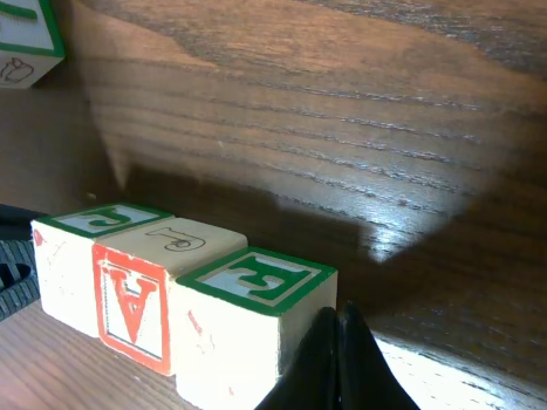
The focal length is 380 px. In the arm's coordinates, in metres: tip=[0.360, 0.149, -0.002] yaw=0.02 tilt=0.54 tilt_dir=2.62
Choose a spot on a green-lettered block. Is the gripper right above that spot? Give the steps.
Green-lettered block: pixel (262, 311)
Where the gripper would land: (325, 337)
Error right in the image ≈ -0.007 m
Error up in the image ≈ 0.013 m
Image right, in the arm's axes = (cos(yaw), sin(yaw)) = (cos(0.02), sin(0.02)) = (1.000, 0.020)
Image up, in the arm's axes = (-sin(yaw), cos(yaw)) = (-0.020, 1.000)
Move = error right × image right + error up × image up = -0.007 × (1.000, 0.020) + 0.013 × (-0.020, 1.000) = (-0.007, 0.013) m
Goal = tip + move = (0.360, 0.149) + (-0.007, 0.013) = (0.353, 0.162) m
Length of the move = √((-0.007)² + 0.013²) = 0.015 m
Lined up (within 0.02 m)? 0.015 < 0.02, so yes
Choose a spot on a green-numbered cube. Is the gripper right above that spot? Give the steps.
Green-numbered cube: pixel (2, 31)
Where the gripper would land: (325, 337)
Error right in the image ≈ -0.113 m
Error up in the image ≈ 0.083 m
Image right, in the arm's axes = (cos(yaw), sin(yaw)) = (cos(0.02), sin(0.02)) = (1.000, 0.020)
Image up, in the arm's axes = (-sin(yaw), cos(yaw)) = (-0.020, 1.000)
Move = error right × image right + error up × image up = -0.113 × (1.000, 0.020) + 0.083 × (-0.020, 1.000) = (-0.115, 0.081) m
Goal = tip + move = (0.360, 0.149) + (-0.115, 0.081) = (0.245, 0.230) m
Length of the move = √((-0.115)² + 0.081²) = 0.141 m
Lined up (within 0.02 m)? 0.141 ≥ 0.02, so no
